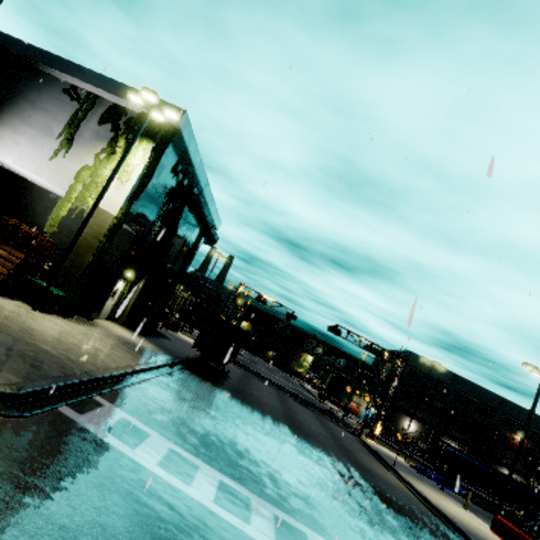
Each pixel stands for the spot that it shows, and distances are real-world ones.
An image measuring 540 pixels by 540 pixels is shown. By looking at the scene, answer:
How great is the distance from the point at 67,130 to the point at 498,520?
32.4 m

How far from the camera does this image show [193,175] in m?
28.4

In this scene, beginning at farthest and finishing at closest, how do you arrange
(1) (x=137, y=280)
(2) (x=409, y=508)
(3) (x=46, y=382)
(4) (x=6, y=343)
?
(1) (x=137, y=280)
(2) (x=409, y=508)
(4) (x=6, y=343)
(3) (x=46, y=382)

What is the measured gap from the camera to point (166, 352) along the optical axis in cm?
2986

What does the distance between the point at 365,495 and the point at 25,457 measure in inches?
700

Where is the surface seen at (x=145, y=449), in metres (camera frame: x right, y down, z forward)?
(-2.93, 3.97, 11.46)

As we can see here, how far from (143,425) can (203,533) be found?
468cm

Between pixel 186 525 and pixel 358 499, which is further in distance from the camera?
pixel 358 499

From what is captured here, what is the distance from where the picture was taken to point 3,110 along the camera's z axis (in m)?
21.8

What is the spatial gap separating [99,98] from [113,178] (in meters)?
5.88

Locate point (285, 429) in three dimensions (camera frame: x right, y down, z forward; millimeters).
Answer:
(452, 8257, 28286)

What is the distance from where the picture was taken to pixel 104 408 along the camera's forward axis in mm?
12570

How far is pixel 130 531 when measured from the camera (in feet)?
24.9

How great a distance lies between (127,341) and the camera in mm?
24644

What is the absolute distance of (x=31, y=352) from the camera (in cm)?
1242

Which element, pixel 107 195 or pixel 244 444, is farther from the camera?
pixel 107 195

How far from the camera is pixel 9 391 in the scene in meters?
8.90

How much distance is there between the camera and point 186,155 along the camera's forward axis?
25.2 metres

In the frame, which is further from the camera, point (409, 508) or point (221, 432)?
point (409, 508)

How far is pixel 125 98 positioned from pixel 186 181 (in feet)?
32.1

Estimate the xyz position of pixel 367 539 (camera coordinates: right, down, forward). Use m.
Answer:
(2.44, 7.26, 15.58)

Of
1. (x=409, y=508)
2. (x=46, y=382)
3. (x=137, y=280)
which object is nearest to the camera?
(x=46, y=382)

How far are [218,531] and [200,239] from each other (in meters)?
32.7
